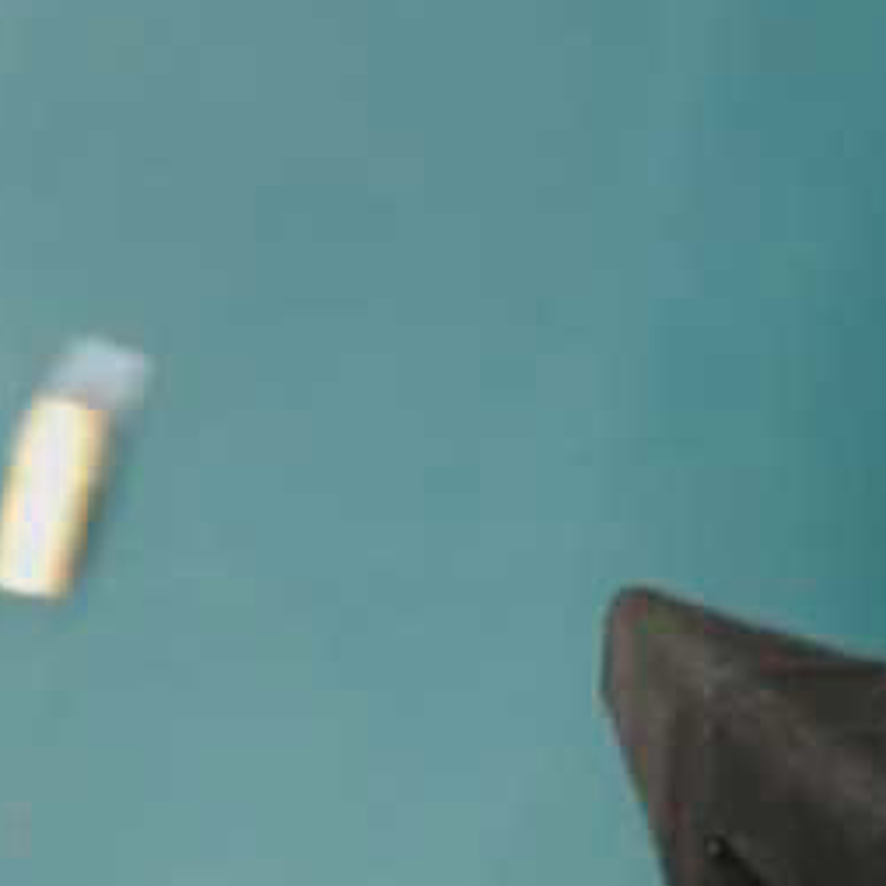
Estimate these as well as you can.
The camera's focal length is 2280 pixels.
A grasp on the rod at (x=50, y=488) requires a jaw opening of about 12 mm.
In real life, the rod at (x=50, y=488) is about 36 mm long.
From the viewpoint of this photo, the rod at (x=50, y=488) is 296 mm away.
